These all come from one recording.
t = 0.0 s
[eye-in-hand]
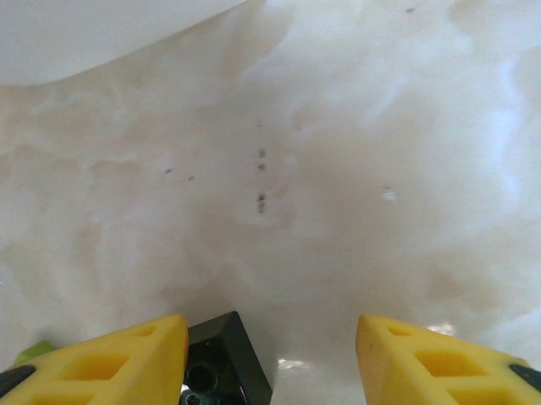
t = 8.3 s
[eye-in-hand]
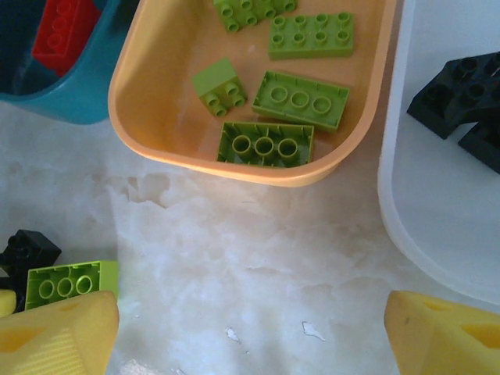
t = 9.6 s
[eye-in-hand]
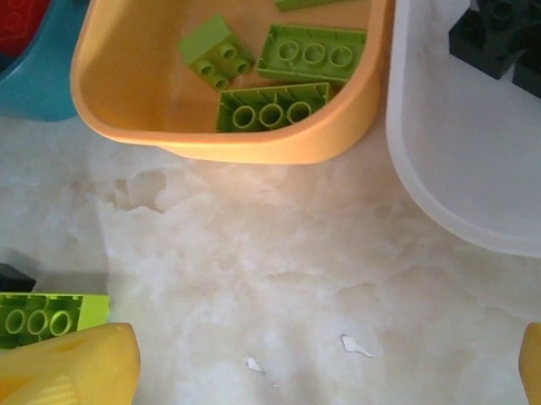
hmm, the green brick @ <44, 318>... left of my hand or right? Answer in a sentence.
To center on the green brick @ <44, 318>, the arm must translate left.
